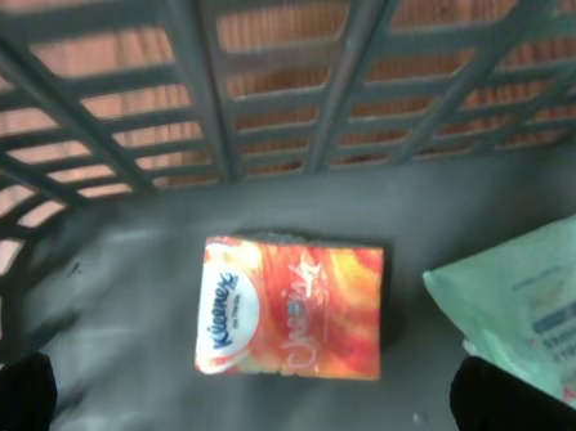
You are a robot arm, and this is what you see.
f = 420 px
Which way must the packet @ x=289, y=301 move to reach the mint-green package, left or right?
right
Is the packet less than 8.8 cm wide? Reply YES or NO.
YES
